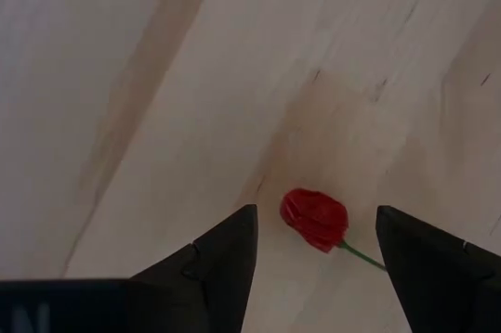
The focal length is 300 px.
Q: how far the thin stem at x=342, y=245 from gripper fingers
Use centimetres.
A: 2.2 centimetres
